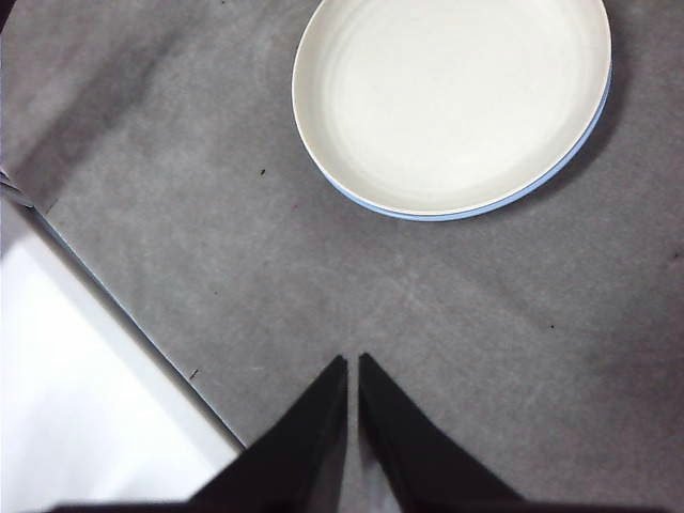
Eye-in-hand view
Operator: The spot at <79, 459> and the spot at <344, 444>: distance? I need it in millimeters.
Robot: 330mm
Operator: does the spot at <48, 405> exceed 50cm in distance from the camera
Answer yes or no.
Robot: no
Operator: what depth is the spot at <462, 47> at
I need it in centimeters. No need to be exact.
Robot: 34cm
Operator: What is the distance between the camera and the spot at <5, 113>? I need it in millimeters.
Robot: 496mm
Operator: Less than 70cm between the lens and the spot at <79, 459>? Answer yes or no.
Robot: yes
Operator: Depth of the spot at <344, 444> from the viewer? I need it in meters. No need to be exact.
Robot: 0.11m
